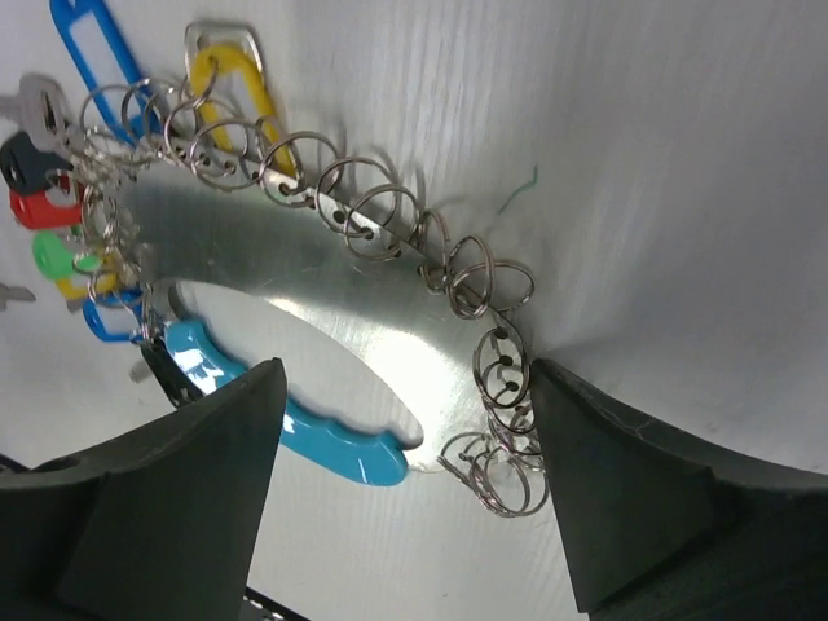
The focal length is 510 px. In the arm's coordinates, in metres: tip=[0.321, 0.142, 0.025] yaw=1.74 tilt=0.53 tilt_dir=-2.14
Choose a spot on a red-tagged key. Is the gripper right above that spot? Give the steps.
Red-tagged key: at (32, 210)
Spot straight below the gripper: (429, 339)
Gap right in the picture ≈ -0.170 m
Gap up in the picture ≈ 0.022 m
Picture right, in the arm's axes = (cos(yaw), sin(yaw)) = (cos(1.74), sin(1.74)) = (-0.168, 0.986)
Picture up, in the arm's axes = (-sin(yaw), cos(yaw)) = (-0.986, -0.168)
Move = gap right × picture right + gap up × picture up = -0.170 × (-0.168, 0.986) + 0.022 × (-0.986, -0.168) = (0.007, -0.171) m
Goal = tip + move = (0.321, 0.142) + (0.007, -0.171) = (0.328, -0.029) m
Length of the move = √(0.007² + (-0.171)²) = 0.171 m
Lined up (within 0.02 m)? 0.171 ≥ 0.02, so no
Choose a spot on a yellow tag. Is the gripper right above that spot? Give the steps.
Yellow tag: at (225, 57)
Spot straight below the gripper: (429, 339)
Gap right in the picture ≈ -0.061 m
Gap up in the picture ≈ 0.080 m
Picture right, in the arm's axes = (cos(yaw), sin(yaw)) = (cos(1.74), sin(1.74)) = (-0.168, 0.986)
Picture up, in the arm's axes = (-sin(yaw), cos(yaw)) = (-0.986, -0.168)
Move = gap right × picture right + gap up × picture up = -0.061 × (-0.168, 0.986) + 0.080 × (-0.986, -0.168) = (-0.069, -0.074) m
Goal = tip + move = (0.321, 0.142) + (-0.069, -0.074) = (0.252, 0.068) m
Length of the move = √((-0.069)² + (-0.074)²) = 0.101 m
Lined up (within 0.02 m)? 0.101 ≥ 0.02, so no
